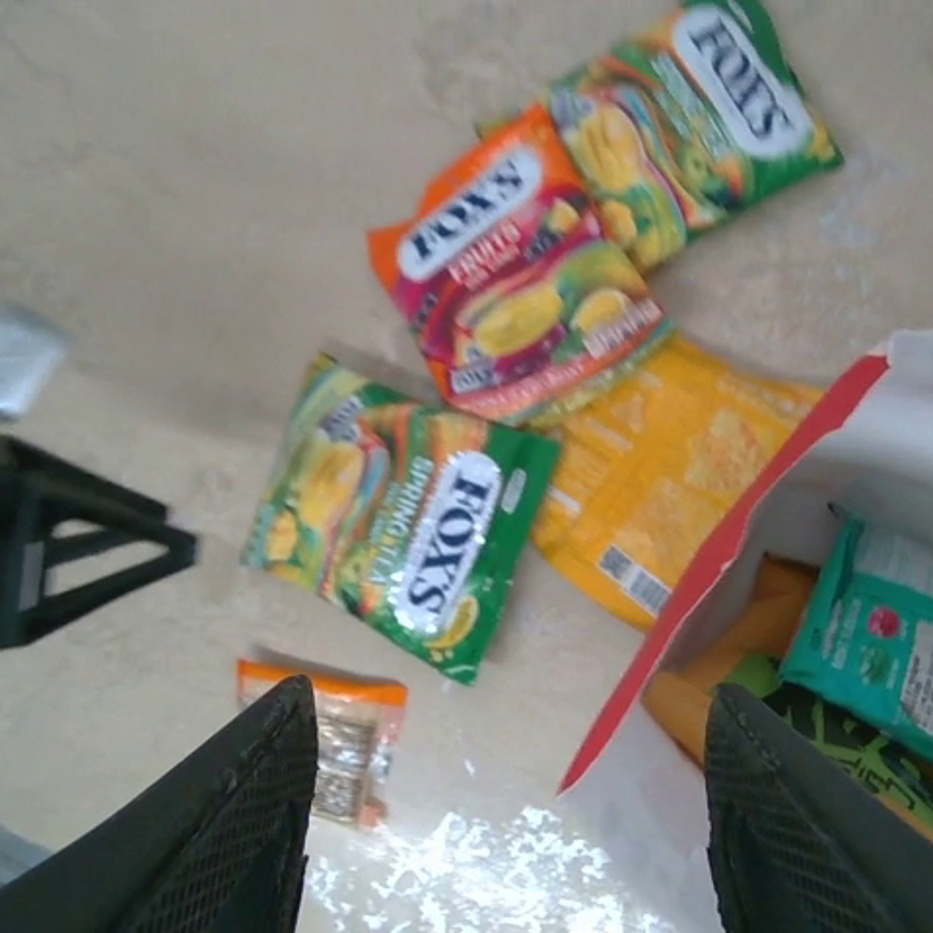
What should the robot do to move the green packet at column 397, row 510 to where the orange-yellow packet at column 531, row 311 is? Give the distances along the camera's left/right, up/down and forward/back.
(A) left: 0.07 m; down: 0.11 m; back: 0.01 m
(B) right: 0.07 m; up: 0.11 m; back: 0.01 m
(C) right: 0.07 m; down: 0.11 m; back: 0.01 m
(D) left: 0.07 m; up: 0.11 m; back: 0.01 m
B
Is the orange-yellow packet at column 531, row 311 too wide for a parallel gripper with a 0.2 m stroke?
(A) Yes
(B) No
B
